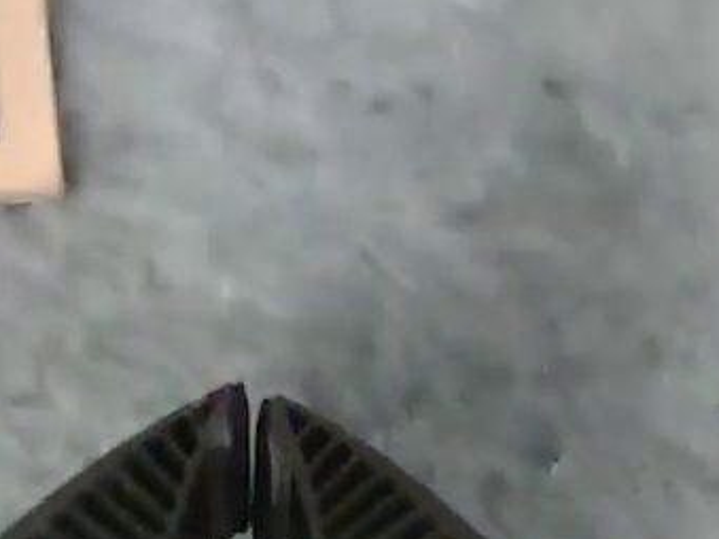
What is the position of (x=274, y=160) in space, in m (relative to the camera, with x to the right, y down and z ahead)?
(-0.016, -0.021, 0.185)

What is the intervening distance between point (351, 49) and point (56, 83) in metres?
0.058

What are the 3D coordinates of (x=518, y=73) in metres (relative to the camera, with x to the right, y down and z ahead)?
(0.033, -0.041, 0.202)

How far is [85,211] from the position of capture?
0.173 meters

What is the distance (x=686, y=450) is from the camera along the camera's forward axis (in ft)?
0.644

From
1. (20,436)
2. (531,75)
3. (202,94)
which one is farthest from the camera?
(531,75)

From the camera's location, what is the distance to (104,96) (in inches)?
7.00

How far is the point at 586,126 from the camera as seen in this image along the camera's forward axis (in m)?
0.204

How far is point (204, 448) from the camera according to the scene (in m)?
0.112

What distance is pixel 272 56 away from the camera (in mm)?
188

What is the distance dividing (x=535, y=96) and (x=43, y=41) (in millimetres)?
99

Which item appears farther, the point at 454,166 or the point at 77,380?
the point at 454,166

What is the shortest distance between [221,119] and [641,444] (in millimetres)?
103

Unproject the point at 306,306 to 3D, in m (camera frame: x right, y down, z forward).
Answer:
(-0.010, 0.007, 0.181)

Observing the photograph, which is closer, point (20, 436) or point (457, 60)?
point (20, 436)

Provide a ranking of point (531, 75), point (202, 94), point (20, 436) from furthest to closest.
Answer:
point (531, 75)
point (202, 94)
point (20, 436)

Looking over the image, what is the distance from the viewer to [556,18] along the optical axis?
207mm

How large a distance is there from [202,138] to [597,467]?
0.099 m

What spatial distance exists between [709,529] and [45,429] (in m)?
0.128

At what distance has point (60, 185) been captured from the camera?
17.1 cm

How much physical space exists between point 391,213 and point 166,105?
0.048 meters

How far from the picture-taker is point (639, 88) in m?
0.209
